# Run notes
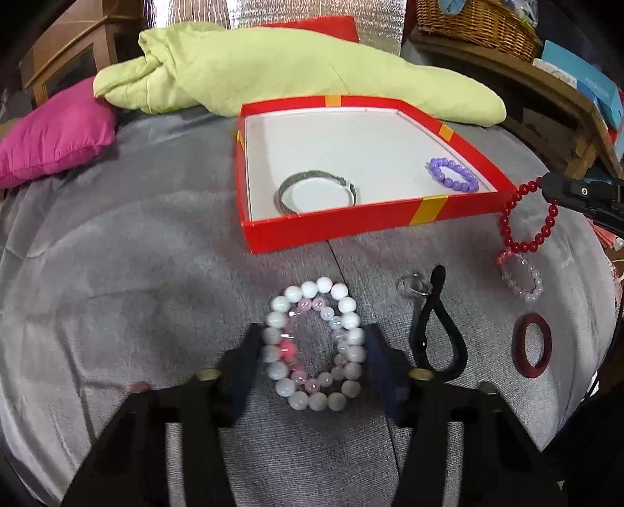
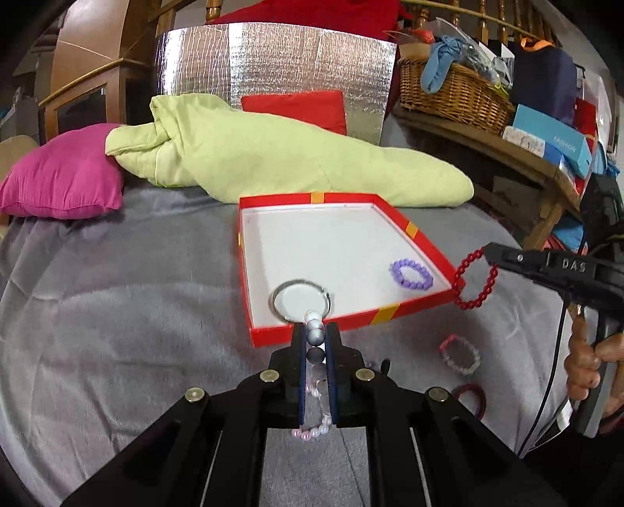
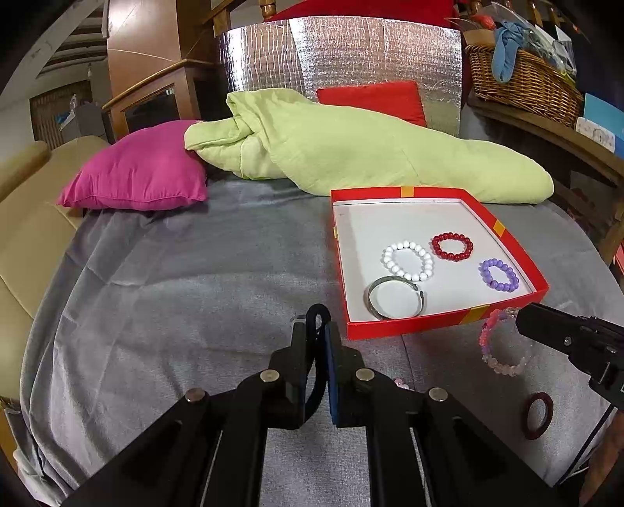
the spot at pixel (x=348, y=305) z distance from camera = 25 centimetres
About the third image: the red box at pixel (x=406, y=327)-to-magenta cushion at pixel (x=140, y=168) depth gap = 18 centimetres
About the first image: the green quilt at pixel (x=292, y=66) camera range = 28 centimetres
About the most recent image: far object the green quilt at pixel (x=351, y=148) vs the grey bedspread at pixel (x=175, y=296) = the green quilt
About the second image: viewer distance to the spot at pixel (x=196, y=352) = 20 centimetres
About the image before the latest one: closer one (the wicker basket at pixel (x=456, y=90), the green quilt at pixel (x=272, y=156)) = the green quilt
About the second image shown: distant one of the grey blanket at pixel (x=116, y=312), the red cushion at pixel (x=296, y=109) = the red cushion
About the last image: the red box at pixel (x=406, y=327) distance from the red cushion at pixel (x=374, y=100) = 88 centimetres
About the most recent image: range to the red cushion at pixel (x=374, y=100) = 73 centimetres
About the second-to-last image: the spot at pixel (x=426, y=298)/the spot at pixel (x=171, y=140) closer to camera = the spot at pixel (x=426, y=298)
